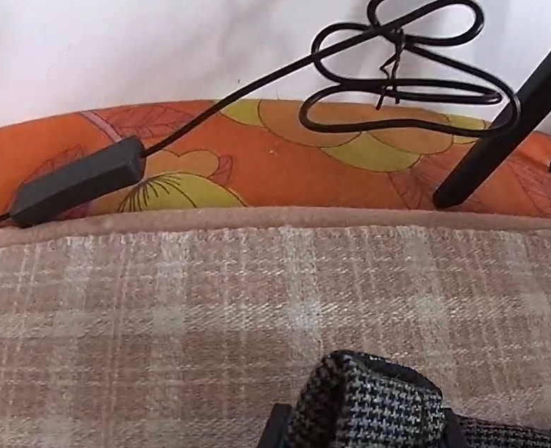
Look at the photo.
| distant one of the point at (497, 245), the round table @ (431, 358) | Round table not found |
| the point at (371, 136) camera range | 20.9 centimeters |
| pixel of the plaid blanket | (81, 339) |
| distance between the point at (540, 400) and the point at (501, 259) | 6.2 centimeters |
